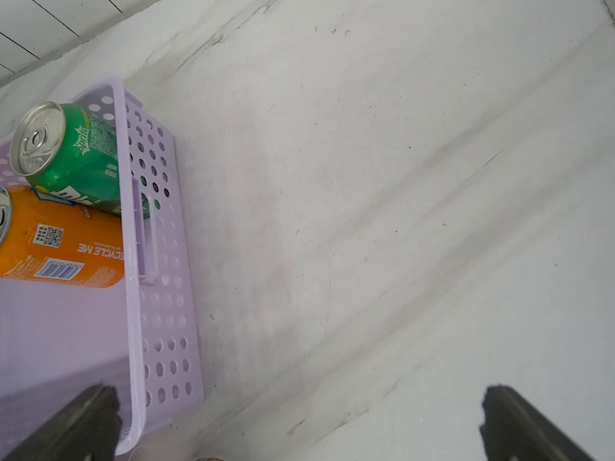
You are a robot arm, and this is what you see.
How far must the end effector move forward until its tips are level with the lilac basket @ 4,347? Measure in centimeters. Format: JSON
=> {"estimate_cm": 21.5}
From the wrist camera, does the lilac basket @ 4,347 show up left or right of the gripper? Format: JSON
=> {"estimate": "left"}
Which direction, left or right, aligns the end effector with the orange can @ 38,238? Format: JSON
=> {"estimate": "left"}
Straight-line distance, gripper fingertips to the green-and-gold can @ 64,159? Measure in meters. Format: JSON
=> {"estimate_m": 0.251}
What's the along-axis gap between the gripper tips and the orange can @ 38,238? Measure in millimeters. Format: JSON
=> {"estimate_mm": 165}
